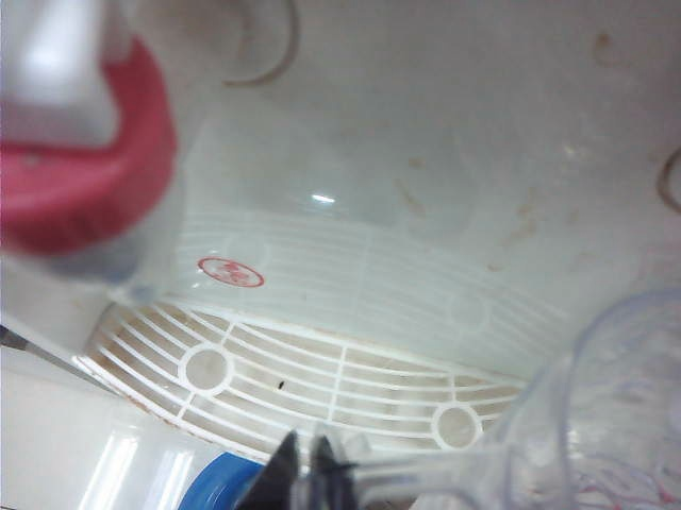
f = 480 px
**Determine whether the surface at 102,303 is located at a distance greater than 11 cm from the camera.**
Yep

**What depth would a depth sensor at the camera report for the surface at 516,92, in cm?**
8.2

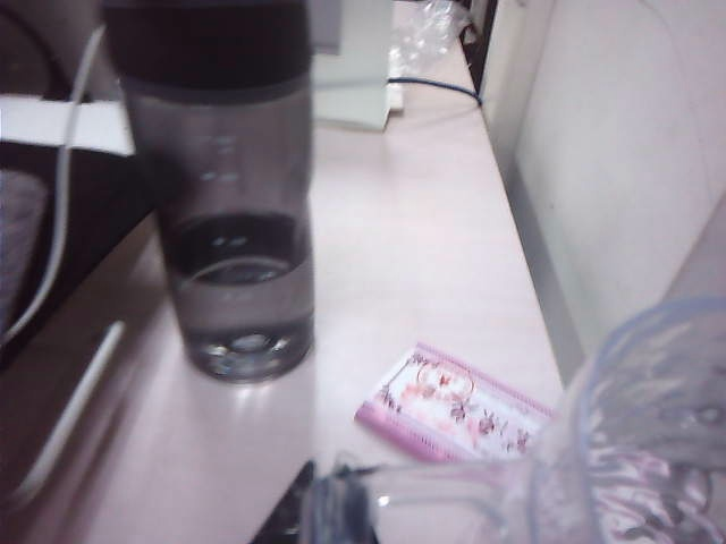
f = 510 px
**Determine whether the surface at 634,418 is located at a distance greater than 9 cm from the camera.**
Yep

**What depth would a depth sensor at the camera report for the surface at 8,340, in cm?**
18.8

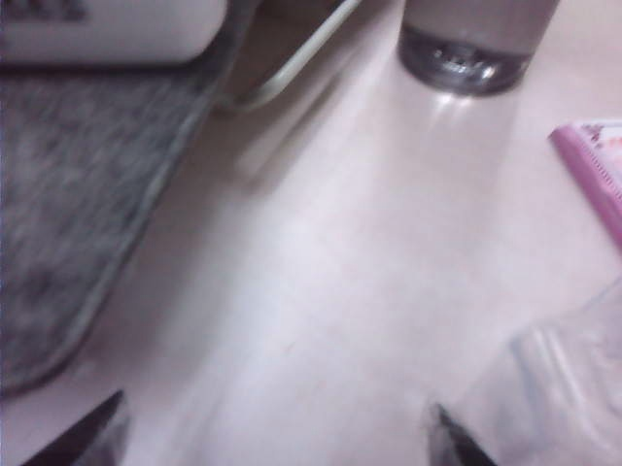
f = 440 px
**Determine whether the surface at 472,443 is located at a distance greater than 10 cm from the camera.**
Nope

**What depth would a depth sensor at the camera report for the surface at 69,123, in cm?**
10.7

